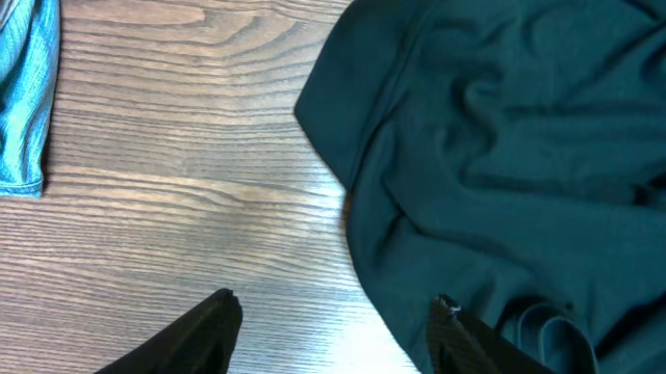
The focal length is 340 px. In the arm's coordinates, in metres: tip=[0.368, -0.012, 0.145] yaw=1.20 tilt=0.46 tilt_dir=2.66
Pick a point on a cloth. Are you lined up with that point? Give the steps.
Cloth: pixel (482, 103)
Where the gripper would land: (321, 235)
Error right in the picture ≈ 0.118 m
Error up in the picture ≈ 0.099 m
Picture right, in the arm's axes = (cos(yaw), sin(yaw)) = (cos(1.20), sin(1.20)) = (0.362, 0.932)
Picture up, in the arm's axes = (-sin(yaw), cos(yaw)) = (-0.932, 0.362)
Move = error right × picture right + error up × picture up = 0.118 × (0.362, 0.932) + 0.099 × (-0.932, 0.362) = (-0.050, 0.146) m
New position = tip + move = (0.368, -0.012) + (-0.050, 0.146) = (0.318, 0.134) m
Distance to move = √((-0.050)² + 0.146²) = 0.154 m
Lined up (within 0.02 m)? 0.154 ≥ 0.02, so no
